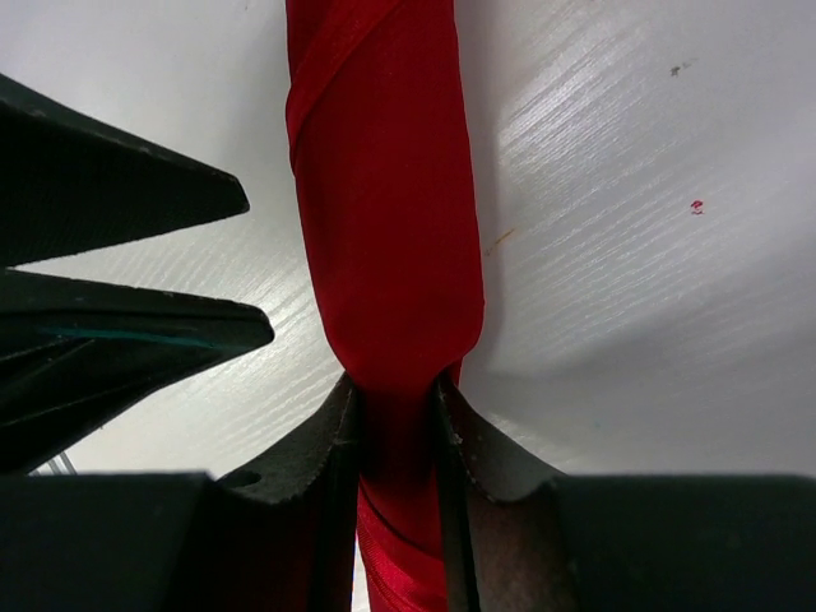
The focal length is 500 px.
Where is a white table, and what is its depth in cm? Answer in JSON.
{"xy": [612, 255], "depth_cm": 11.7}
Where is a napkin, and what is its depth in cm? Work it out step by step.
Pixel: (389, 230)
Edge pixels: (320, 311), (482, 292)
Apparent span = √((482 - 320)² + (311 - 292)²) = 163 px
Physical span ≈ 4.0 cm
Depth = focal length × physical span / apparent span = 500 × 4.0 / 163 = 12.3 cm
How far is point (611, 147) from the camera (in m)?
0.110
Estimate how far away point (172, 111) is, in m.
0.174
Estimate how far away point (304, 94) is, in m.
0.112
